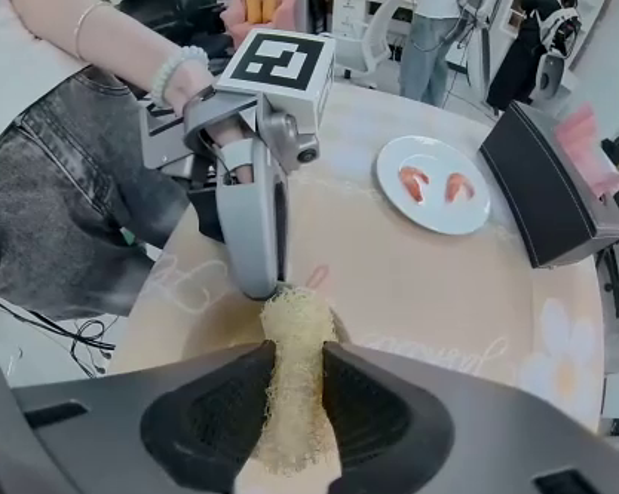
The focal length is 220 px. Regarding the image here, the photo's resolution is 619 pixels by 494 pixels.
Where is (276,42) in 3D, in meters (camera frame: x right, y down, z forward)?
(-0.021, -0.142, 0.119)

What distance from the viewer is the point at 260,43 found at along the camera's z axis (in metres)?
0.119

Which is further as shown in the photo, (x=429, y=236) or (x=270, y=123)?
(x=429, y=236)

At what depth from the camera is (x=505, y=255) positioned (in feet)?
0.747

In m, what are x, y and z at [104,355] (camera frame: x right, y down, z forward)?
(-0.927, 0.514, 0.747)

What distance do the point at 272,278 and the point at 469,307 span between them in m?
0.205

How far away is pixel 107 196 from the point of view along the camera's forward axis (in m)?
0.232

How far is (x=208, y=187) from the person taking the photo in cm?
17.3

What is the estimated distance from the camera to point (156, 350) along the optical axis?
180 millimetres

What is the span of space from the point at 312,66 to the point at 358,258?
0.173m

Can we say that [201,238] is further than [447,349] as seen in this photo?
Yes

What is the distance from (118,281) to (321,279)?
305 mm

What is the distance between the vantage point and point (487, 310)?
203 mm

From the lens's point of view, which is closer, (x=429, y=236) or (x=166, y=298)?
(x=166, y=298)

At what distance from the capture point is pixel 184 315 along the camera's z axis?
19.5cm

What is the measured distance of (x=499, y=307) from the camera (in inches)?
8.00

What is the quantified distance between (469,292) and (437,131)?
0.856 feet
